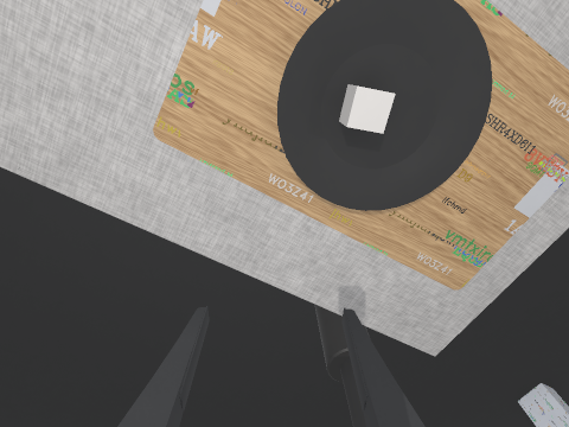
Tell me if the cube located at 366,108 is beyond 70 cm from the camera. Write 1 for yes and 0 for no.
0
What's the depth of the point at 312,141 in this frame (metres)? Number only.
0.383
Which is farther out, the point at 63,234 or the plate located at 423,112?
point at 63,234
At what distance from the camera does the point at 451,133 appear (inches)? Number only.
15.1
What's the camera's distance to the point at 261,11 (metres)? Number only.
0.332
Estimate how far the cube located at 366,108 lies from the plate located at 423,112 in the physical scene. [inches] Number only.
3.7
